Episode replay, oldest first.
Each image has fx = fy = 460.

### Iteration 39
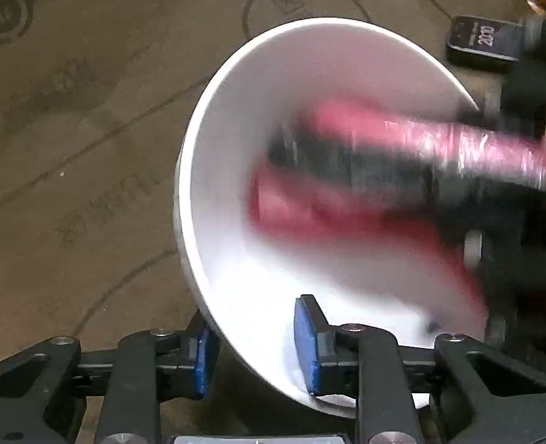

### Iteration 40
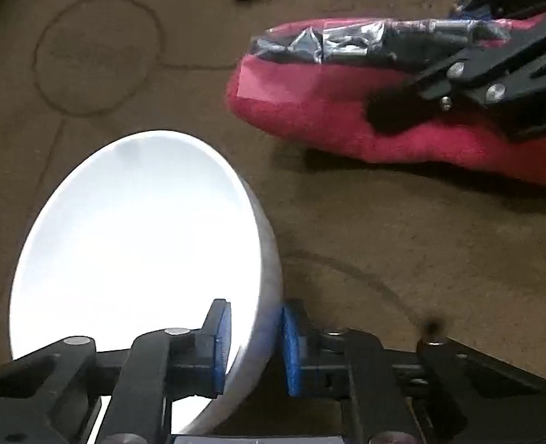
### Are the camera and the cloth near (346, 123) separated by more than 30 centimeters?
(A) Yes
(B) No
B

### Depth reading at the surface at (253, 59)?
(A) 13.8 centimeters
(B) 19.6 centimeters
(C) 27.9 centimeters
B

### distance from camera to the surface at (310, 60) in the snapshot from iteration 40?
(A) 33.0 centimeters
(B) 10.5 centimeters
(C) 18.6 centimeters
C

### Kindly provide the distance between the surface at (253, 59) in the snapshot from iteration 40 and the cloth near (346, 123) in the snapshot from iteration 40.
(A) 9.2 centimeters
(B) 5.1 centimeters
B

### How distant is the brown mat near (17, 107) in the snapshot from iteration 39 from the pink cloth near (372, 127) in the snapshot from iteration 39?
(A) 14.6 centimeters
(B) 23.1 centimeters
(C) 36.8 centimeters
B

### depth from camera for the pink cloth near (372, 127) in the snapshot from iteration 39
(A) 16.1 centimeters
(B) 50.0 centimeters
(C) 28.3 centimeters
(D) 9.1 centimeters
A

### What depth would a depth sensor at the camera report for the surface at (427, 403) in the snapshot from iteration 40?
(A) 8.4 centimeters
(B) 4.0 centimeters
A

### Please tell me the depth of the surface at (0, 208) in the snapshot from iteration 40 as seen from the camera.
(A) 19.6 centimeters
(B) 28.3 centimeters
B

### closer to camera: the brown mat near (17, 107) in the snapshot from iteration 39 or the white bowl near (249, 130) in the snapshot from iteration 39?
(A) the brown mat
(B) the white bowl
B

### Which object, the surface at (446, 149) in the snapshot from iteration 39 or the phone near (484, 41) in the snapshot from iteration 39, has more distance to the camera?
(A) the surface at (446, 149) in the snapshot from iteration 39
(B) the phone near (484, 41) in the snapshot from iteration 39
B

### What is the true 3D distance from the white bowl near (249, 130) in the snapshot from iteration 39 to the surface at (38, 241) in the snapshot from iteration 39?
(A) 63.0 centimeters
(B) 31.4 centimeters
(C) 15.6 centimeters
C

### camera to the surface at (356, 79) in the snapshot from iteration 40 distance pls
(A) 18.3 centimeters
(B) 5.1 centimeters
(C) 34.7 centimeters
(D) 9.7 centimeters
A

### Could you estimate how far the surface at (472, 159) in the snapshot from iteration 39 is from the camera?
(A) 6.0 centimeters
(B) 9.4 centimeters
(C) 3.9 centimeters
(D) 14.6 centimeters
D

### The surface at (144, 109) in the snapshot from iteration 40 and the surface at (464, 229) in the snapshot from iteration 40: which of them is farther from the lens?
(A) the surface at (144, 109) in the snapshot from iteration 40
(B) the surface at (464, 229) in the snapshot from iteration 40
A

